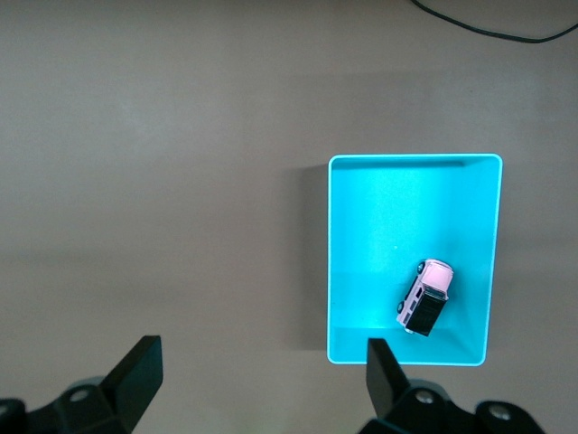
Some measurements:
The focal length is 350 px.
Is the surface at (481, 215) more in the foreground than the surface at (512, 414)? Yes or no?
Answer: no
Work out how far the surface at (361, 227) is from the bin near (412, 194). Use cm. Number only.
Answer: 10.4
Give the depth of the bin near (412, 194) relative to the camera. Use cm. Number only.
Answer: 60.8
